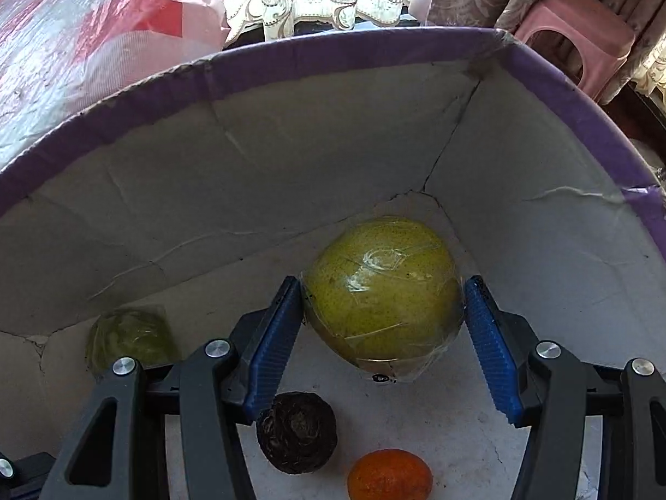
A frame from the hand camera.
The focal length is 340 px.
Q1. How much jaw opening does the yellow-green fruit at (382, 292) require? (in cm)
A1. approximately 5.3 cm

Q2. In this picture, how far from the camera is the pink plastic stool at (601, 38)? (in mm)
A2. approximately 632 mm

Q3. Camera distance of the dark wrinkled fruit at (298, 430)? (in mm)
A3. approximately 116 mm

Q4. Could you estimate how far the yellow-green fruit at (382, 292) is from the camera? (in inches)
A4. approximately 3.9 in

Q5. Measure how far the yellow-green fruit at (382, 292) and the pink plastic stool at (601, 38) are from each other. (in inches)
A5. approximately 34.2 in

